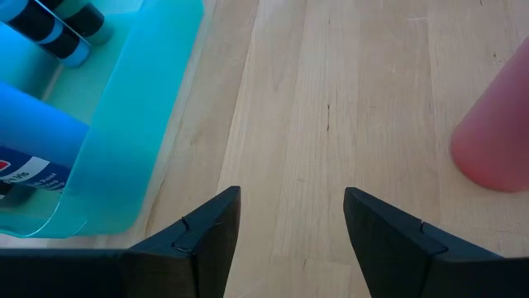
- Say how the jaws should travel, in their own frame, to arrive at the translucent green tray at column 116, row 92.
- left 106 mm, then up 33 mm, then forward 75 mm
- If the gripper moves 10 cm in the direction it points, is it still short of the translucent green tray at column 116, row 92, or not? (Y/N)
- N
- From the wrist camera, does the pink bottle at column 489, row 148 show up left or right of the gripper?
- right
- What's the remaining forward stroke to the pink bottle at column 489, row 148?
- 23 mm
